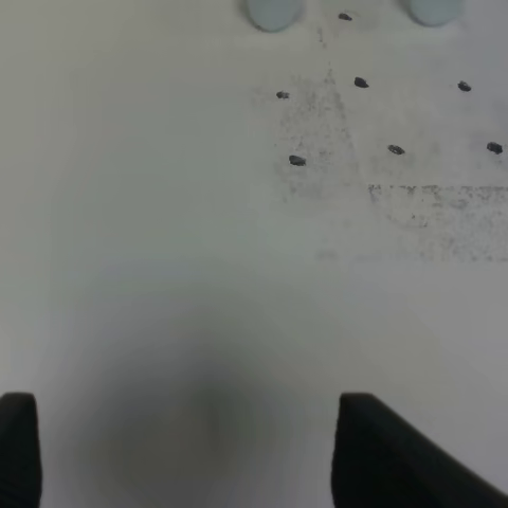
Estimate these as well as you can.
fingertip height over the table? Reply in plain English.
The drop is 0.217 m.
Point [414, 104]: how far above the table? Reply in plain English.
Its height is 0.000 m.
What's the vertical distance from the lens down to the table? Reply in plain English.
It's 0.338 m up.
